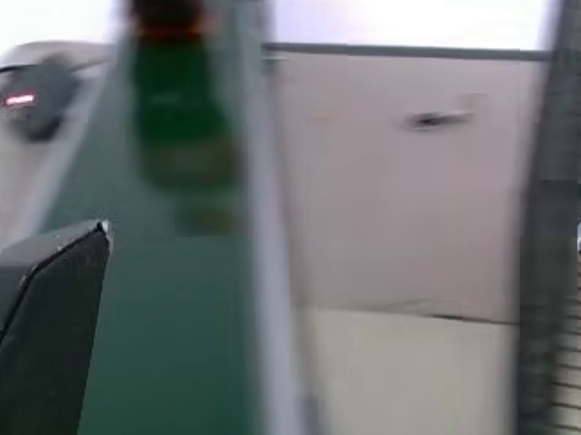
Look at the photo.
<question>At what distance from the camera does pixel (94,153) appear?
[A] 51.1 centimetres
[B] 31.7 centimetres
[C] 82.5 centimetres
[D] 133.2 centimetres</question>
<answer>B</answer>
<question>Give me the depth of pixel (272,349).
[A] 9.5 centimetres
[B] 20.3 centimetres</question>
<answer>B</answer>
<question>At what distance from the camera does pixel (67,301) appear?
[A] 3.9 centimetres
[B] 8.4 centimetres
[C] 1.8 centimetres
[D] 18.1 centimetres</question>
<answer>B</answer>
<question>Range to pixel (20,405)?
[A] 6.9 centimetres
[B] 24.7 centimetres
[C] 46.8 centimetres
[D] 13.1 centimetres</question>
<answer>A</answer>
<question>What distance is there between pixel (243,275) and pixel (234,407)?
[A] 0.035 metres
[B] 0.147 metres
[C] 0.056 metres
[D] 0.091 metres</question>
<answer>C</answer>
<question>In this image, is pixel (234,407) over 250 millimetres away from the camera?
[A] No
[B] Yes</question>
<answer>A</answer>
